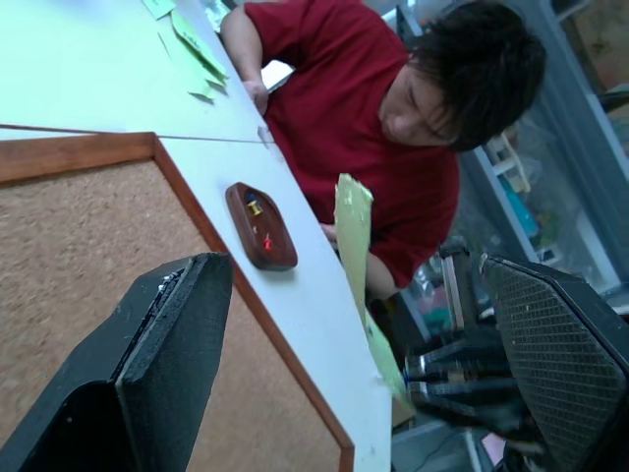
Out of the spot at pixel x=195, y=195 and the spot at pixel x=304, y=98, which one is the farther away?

The spot at pixel x=304, y=98.

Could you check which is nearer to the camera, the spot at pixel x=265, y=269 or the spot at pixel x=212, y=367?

The spot at pixel x=212, y=367.

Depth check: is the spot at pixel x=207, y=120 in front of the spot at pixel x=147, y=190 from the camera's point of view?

No.

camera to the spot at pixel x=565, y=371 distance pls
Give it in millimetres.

70 millimetres.

